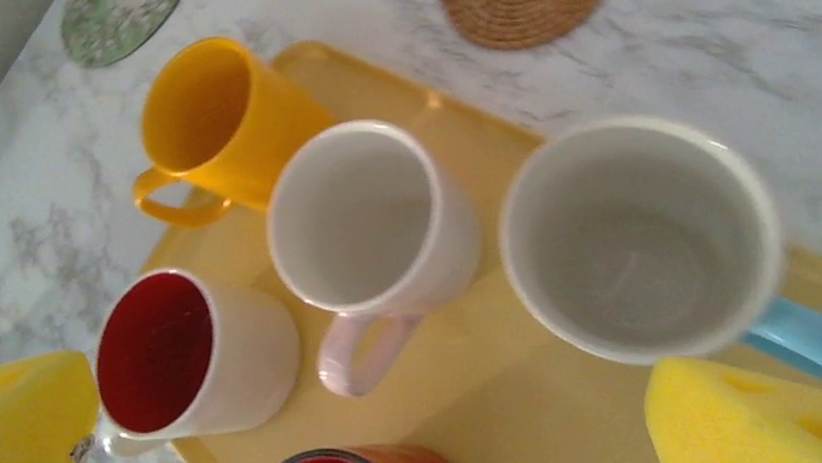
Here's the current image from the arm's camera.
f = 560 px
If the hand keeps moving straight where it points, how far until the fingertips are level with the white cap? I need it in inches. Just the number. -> white cap not found
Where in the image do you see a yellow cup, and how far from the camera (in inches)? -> [219, 118], 13.7 inches
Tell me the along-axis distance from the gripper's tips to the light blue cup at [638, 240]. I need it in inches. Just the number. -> 6.2
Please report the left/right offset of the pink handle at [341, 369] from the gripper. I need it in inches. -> 0.5 to the left
